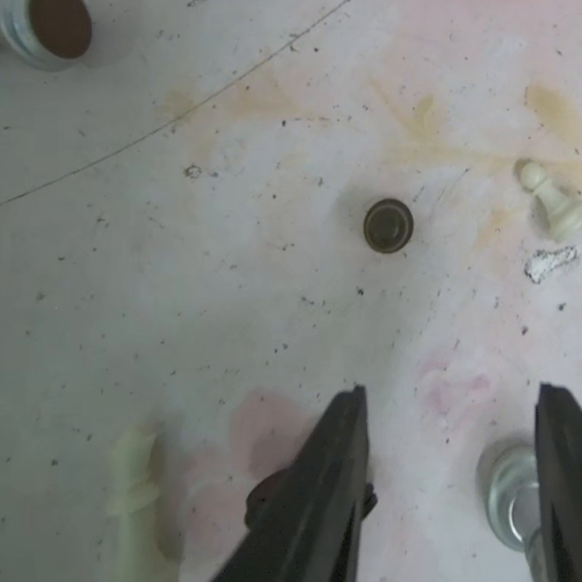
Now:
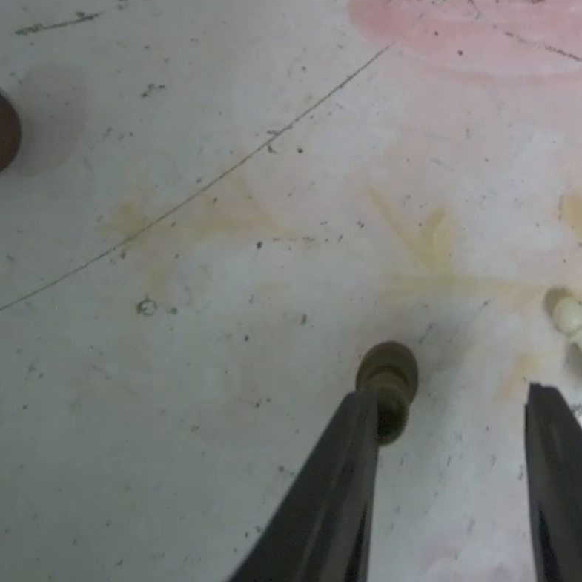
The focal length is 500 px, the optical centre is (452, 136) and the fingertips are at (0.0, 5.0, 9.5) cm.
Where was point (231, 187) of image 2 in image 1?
[261, 77]
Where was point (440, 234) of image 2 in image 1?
[429, 116]
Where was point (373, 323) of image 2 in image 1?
[376, 185]
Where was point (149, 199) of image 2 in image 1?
[194, 87]
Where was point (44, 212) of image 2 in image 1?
[108, 96]
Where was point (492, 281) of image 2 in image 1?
[471, 153]
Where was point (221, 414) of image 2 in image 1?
[254, 256]
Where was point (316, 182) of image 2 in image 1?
[329, 75]
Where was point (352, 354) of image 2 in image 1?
[360, 209]
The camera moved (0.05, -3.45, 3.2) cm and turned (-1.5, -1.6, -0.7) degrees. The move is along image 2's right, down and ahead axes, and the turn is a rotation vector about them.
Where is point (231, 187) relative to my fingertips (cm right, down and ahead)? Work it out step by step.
Match in image 1: (261, 77)
Lens distortion: small, but non-square pixels can throw off triangulation
Estimated depth ≈ 12.9 cm
Right of the camera = (x - centre x) × depth / focal length = (231 - 452) × 12.9 / 500 = -5.7 cm
Down from the camera = (y - centre y) × depth / focal length = (187 - 136) × 12.9 / 500 = 1.3 cm
From the fingertips = (right, down, depth) - fingertips = (-5.7, 1.3, 12.9) - (0.0, 5.0, 9.5) = (-5.7, -3.7, 3.4) cm
Between the fingers? no
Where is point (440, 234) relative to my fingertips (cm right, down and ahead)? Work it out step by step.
Match in image 1: (429, 116)
Lens distortion: small
With the camera's turn undone = (429, 116) rotated by (1.5, 1.6, 0.7) degrees = (443, 103)
Shift in y = 103 - 234 = -131 px
Pixels from centre = 103 - 136 = -33 px
Depth = (focal length × move down - pixels from centre × move ahead) / shift = (500 × (-3.45) - (-33) × 3.2) / (-131) = (-1725 - (-105.6)) / (-131) = -1619.4 / (-131) = 12.4 cm
Right of the camera = (x - centre x) × depth / focal length = (440 - 452) × 12.4 / 500 = -0.3 cm
Down from the camera = (y - centre y) × depth / focal length = (234 - 136) × 12.4 / 500 = 2.4 cm
From the fingertips = (right, down, depth) - fingertips = (-0.3, 2.4, 12.4) - (0.0, 5.0, 9.5) = (-0.3, -2.6, 2.9) cm
Between the fingers? no
